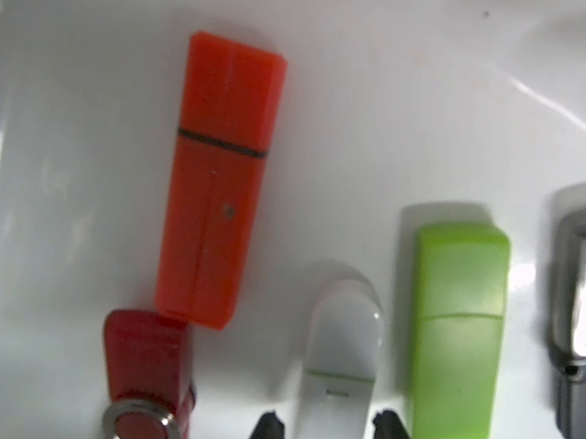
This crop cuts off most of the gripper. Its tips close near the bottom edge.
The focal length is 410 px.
I want to point straight at the green flash drive located at (464, 250). In my camera view, up or down?
a: up b: down
Answer: a: up
I want to point straight at the white flash drive located at (347, 311). In my camera view, up or down?
a: up b: down
Answer: a: up
I want to point straight at the red usb flash drive located at (234, 76). In my camera view, up or down?
a: up b: down
Answer: a: up
Please estimate how far the white flash drive located at (347, 311) lies ahead of the gripper tips along its pointing axis. Answer in inches.
Answer: 0.3 inches
